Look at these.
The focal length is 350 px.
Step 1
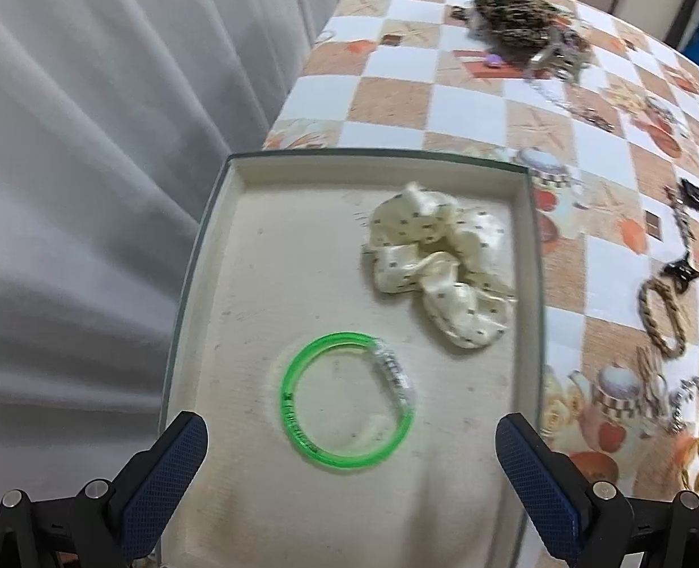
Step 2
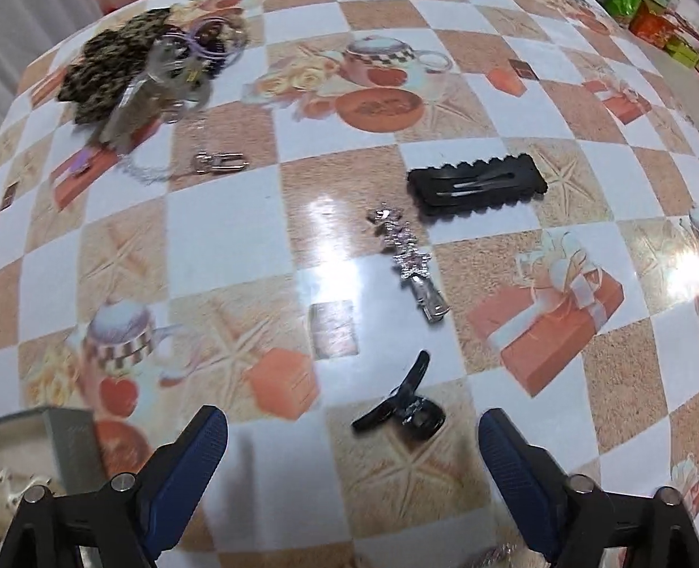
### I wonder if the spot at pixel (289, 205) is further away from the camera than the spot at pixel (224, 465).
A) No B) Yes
B)

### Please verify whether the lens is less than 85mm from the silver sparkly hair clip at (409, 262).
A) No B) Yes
A)

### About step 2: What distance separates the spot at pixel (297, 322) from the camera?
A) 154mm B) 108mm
A)

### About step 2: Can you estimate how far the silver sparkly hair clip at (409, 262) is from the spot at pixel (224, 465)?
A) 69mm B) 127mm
B)

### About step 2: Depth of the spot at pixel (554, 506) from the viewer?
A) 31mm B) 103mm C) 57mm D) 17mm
C)

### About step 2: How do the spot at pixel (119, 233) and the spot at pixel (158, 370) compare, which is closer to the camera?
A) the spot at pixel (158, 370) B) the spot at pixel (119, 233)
A)

